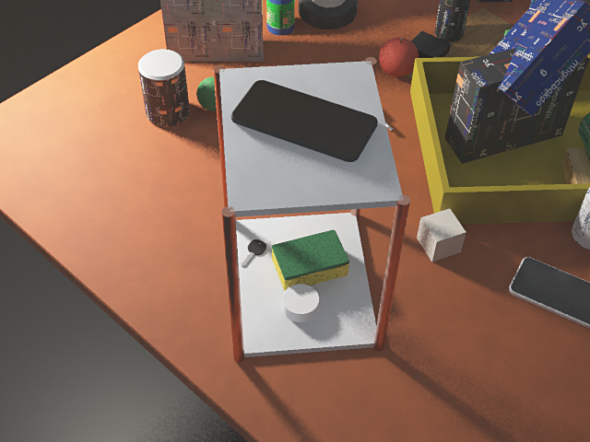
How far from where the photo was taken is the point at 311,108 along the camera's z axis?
101.6 centimetres

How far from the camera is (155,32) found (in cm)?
159.6

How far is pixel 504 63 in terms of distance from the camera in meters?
1.296

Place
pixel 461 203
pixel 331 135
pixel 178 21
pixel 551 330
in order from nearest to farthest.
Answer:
pixel 331 135 → pixel 551 330 → pixel 461 203 → pixel 178 21

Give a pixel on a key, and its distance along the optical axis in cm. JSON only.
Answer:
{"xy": [254, 250], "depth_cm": 126.2}

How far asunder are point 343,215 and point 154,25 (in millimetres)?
576

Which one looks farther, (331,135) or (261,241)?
(261,241)

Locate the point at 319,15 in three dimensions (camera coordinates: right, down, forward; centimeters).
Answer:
(4.5, -37.8, 158.4)

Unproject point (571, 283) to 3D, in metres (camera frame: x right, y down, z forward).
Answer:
(0.396, 0.089, 1.237)

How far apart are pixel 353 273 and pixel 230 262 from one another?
0.302 m

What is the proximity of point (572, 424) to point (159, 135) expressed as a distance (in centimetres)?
77.6

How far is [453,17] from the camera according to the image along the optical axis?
5.041 ft

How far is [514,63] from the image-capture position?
127.9 centimetres

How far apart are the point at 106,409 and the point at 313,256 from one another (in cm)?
106.5

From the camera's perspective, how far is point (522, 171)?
1381mm

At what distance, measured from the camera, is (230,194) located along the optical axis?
37.00 inches

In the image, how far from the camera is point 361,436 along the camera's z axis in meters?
1.092

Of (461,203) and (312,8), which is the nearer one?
(461,203)
